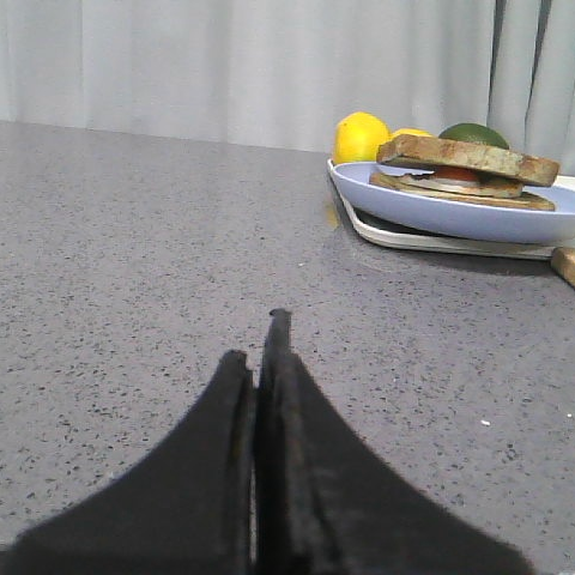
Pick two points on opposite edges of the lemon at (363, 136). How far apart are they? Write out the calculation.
Actual size ≈ 6.2 cm
Endpoints: (335, 139), (392, 133)
Apparent size = √((392 - 335)² + (139 - 133)²) = 57 px
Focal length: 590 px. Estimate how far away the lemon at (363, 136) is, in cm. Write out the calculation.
Depth = focal length · actual size / apparent size = 590 · 6.2 / 57 = 64.2 cm
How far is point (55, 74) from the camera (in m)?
0.741
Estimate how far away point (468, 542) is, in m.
0.061
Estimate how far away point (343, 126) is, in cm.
64.7
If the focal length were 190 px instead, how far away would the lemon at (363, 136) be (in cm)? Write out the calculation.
Depth = focal length · actual size / apparent size = 190 · 6.2 / 57 = 20.7 cm
